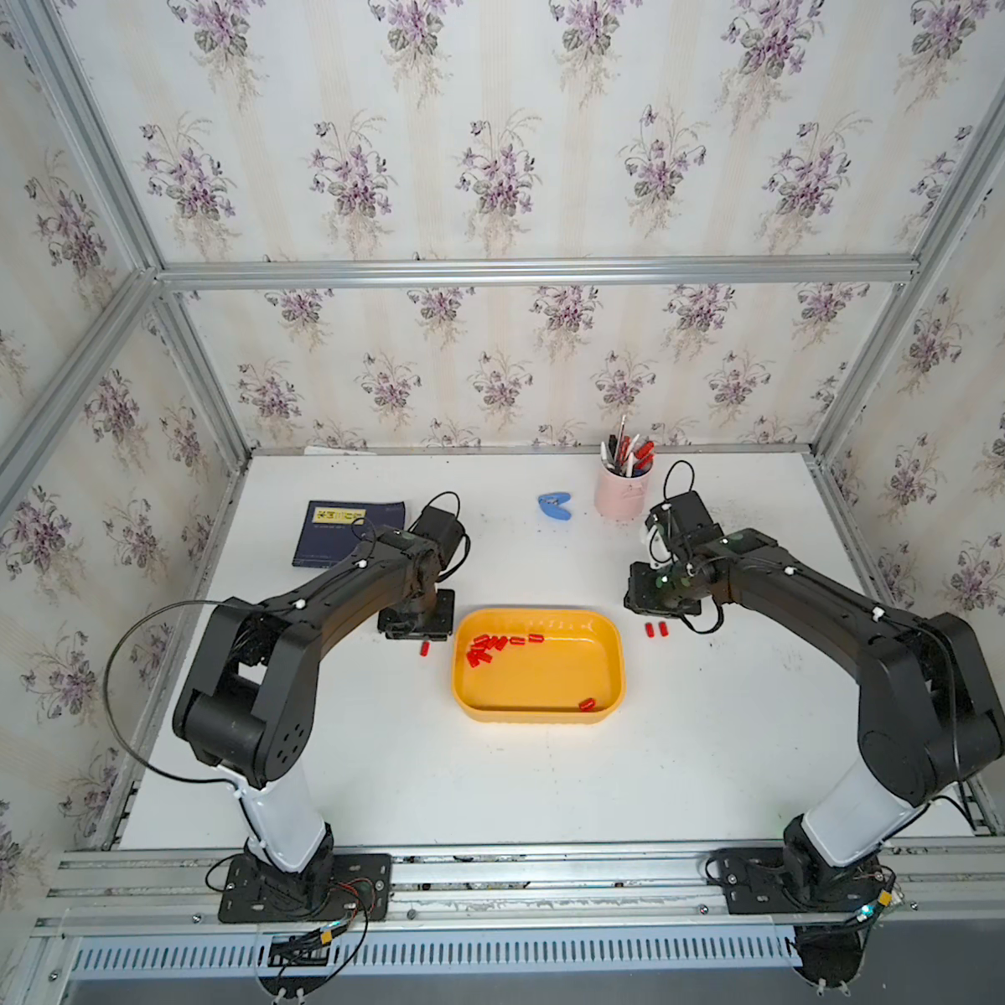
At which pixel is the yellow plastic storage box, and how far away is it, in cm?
(511, 667), 93.2 cm
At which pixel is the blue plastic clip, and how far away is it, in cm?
(551, 503), 112.4 cm
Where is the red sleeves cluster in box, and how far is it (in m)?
(479, 654), 0.945 m
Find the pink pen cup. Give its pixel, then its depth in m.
(617, 498), 1.068 m
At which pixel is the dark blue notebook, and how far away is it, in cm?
(333, 532), 107.8 cm
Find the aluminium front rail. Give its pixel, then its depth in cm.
(942, 884), 75.8 cm
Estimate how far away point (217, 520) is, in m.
1.172
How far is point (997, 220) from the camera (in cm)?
85.6
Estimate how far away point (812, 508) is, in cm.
115.3
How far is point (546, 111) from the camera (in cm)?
82.5
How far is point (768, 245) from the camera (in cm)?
96.8
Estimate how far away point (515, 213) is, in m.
0.929
